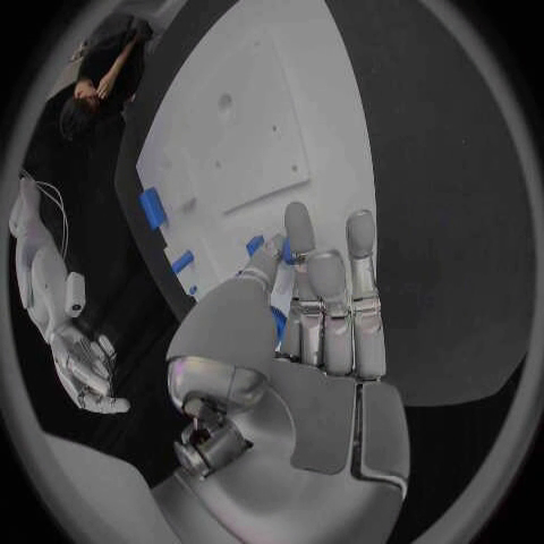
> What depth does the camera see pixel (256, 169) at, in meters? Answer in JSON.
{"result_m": 0.124}
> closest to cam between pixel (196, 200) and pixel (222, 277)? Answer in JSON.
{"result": "pixel (196, 200)"}
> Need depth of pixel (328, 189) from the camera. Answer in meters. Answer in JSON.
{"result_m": 0.114}
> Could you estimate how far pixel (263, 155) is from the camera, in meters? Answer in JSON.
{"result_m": 0.115}
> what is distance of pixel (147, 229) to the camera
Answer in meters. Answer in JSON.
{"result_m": 0.333}
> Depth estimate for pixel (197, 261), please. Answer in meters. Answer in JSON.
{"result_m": 0.243}
